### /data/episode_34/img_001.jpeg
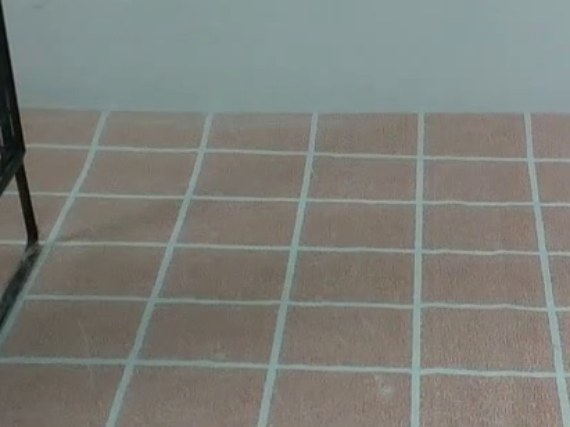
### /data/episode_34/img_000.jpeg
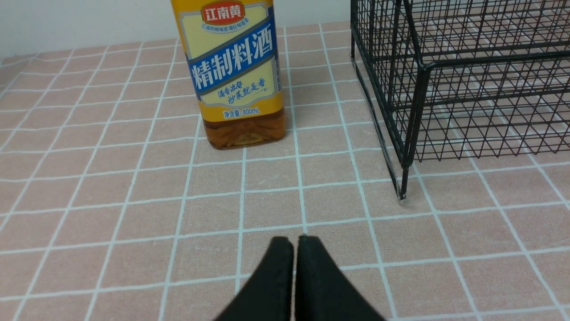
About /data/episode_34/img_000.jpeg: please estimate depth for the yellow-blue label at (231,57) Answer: approximately 31.1 cm
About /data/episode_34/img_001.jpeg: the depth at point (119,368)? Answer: approximately 44.3 cm
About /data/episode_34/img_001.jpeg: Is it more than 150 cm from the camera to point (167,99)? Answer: no
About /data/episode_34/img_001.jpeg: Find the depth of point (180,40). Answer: approximately 62.1 cm
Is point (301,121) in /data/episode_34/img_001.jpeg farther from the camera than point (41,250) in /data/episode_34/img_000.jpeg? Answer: yes
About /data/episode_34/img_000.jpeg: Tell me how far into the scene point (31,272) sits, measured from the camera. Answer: approximately 28.8 cm
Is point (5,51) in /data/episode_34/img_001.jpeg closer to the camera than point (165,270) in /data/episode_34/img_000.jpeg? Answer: no
